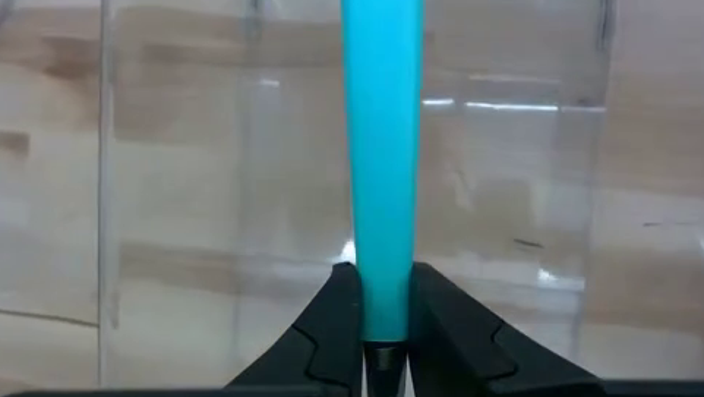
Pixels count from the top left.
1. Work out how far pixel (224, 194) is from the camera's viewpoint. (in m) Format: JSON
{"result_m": 0.209}
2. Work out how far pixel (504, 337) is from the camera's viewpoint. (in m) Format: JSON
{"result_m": 0.072}
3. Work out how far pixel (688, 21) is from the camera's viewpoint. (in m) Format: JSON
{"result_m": 0.184}
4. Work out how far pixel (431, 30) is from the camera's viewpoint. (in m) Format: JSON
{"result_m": 0.194}
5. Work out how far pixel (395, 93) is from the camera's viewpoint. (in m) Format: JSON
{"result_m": 0.099}
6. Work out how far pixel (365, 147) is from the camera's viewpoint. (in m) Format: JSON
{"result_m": 0.100}
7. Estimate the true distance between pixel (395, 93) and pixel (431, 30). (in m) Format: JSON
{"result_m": 0.108}
